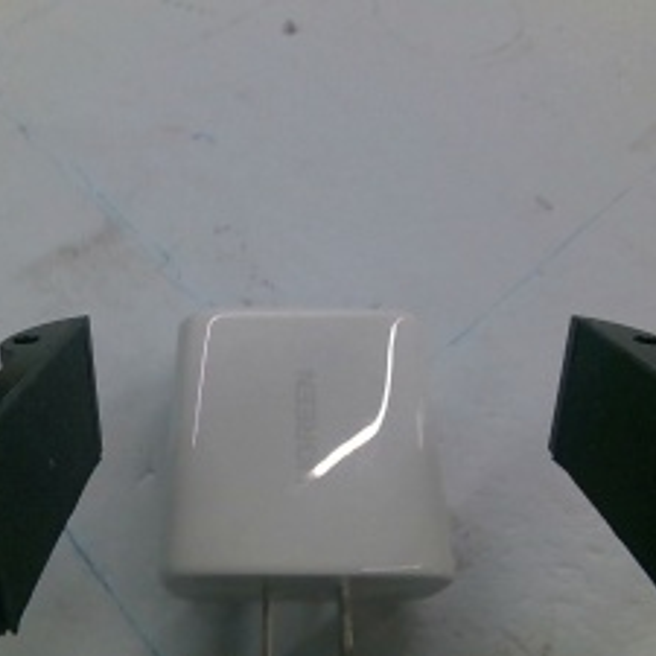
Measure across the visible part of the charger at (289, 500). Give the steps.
True size ~ 4.5 cm
Edge pixels: (170, 500), (441, 500)
Size in pixels = 441 - 170 = 271 px
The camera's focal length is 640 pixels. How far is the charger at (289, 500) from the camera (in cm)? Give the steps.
Depth = focal length * true size / size in pixels = 640 * 4.5 / 271 = 10.6 cm
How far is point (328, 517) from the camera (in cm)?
10.3
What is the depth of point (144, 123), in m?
0.184
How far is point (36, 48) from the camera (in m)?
0.202
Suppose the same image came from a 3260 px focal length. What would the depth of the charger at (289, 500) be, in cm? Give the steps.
Depth = focal length * true size / size in pixels = 3260 * 4.5 / 271 = 54.1 cm
